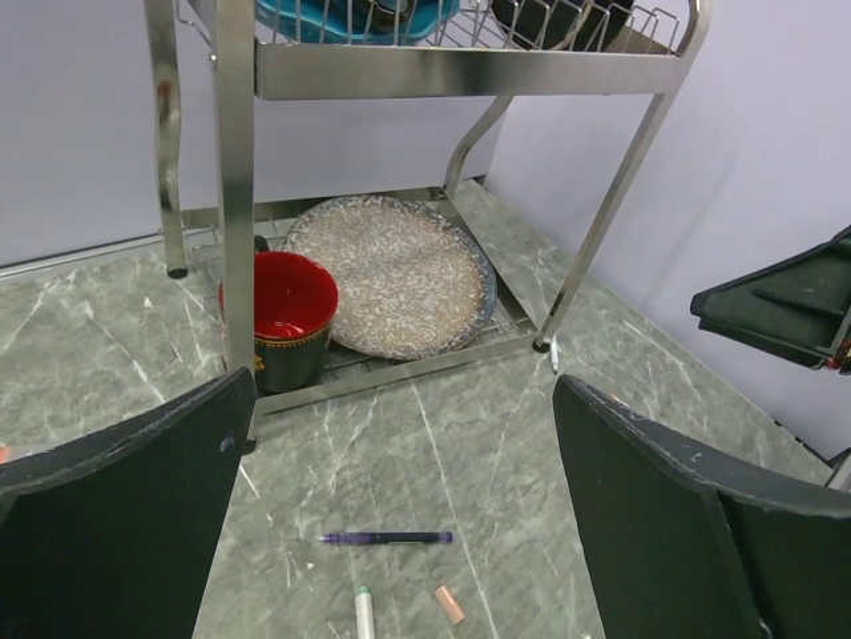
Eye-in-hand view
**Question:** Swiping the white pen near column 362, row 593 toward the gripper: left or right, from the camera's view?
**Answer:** Right

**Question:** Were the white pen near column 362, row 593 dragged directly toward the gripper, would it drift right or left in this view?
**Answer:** Right

